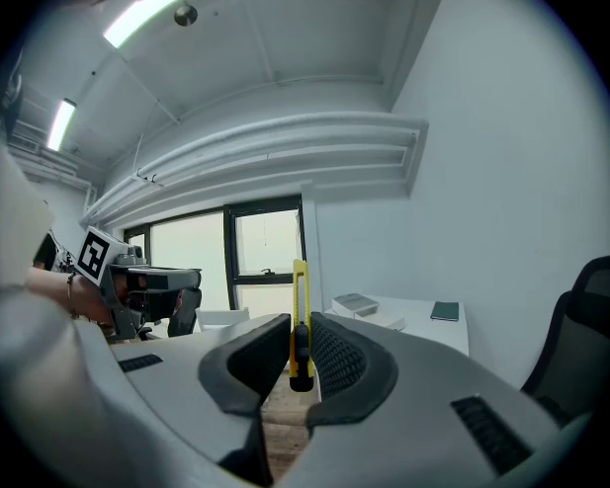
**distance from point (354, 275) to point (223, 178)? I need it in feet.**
5.3

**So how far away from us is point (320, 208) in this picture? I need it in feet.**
4.3

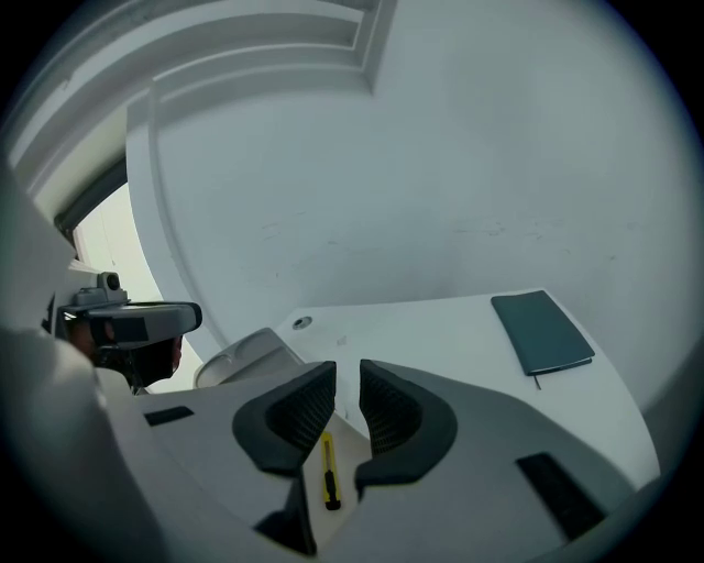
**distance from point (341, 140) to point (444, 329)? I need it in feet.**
2.4

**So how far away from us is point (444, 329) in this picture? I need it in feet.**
1.1

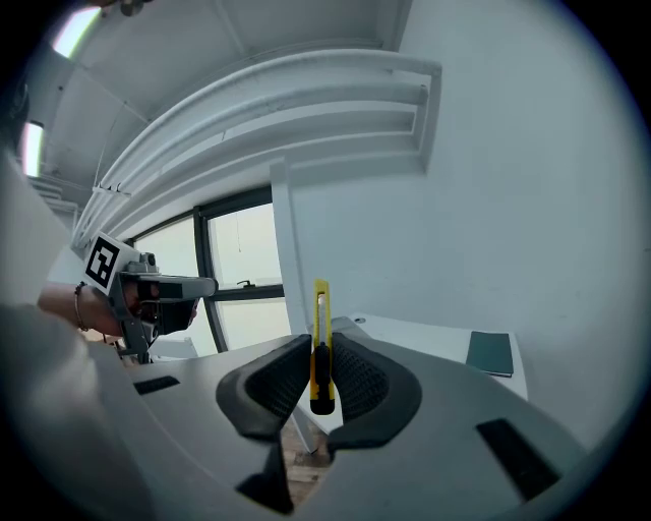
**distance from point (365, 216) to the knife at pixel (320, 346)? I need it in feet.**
3.0

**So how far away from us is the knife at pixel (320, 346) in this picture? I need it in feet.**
0.3

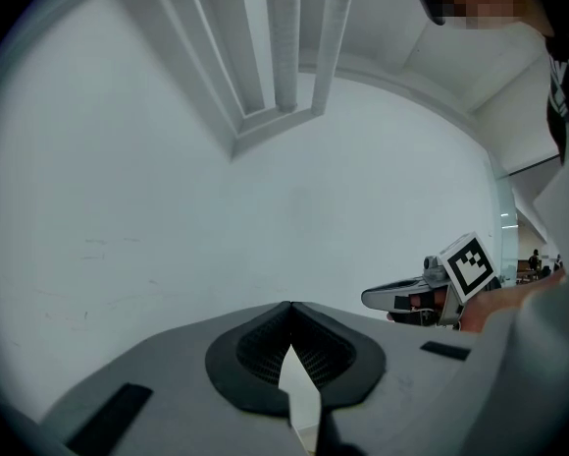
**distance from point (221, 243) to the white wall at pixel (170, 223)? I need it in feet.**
1.1

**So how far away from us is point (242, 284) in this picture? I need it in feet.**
2.5

